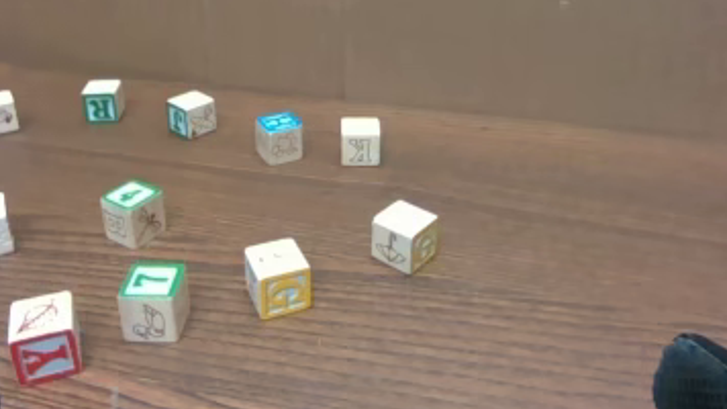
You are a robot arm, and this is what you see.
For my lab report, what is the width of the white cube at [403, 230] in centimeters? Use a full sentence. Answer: To fit around the white cube at [403, 230], the fingers should spread 4.3 centimetres.
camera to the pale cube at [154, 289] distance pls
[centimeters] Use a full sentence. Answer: The camera is separated from the pale cube at [154, 289] by 34.6 centimetres.
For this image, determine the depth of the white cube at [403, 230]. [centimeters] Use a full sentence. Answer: The camera is separated from the white cube at [403, 230] by 40.3 centimetres.
